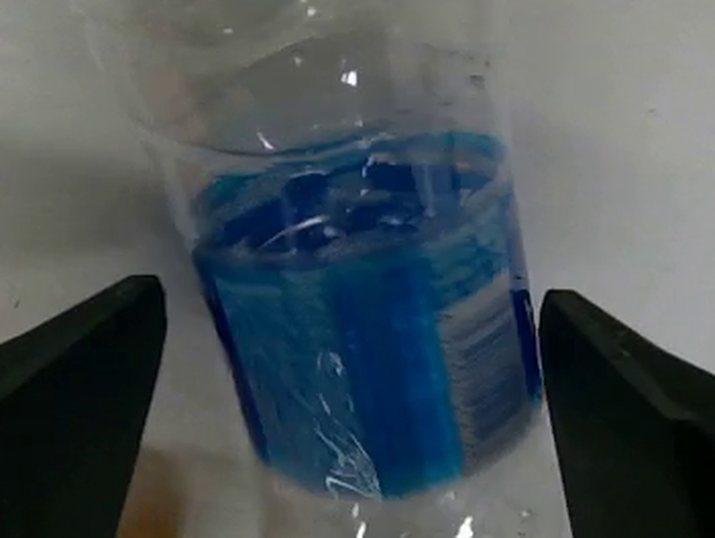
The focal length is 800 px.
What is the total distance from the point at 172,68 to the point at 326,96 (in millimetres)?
30

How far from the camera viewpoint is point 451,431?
0.134 meters

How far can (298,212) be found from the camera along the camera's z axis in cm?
12.2

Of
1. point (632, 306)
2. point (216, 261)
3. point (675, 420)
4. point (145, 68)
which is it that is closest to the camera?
point (675, 420)

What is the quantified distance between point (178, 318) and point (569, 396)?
8.4 centimetres

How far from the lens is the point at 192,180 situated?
0.509 feet

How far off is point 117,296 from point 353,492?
0.170ft

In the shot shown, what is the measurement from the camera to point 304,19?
0.500ft

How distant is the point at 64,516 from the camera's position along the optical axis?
0.111m

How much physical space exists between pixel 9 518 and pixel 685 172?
6.43 inches

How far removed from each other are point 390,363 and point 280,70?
0.062 metres

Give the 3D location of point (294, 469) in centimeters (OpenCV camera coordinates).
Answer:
(-1.1, 3.4, 13.9)

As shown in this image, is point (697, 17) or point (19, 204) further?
point (697, 17)

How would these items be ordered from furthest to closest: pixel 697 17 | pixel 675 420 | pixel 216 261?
pixel 697 17
pixel 216 261
pixel 675 420

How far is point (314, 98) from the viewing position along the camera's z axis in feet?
0.509

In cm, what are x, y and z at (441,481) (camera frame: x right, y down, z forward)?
(1.4, 3.6, 13.8)

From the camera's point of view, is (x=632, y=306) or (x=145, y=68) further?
(x=632, y=306)

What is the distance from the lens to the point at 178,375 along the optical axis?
0.176 metres

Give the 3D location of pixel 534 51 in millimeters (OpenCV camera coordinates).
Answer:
(38, -47, 170)

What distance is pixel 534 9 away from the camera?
0.545 feet

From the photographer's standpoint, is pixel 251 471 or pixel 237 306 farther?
pixel 251 471

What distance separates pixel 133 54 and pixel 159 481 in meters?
0.095

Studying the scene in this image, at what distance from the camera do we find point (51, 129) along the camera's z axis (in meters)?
0.149
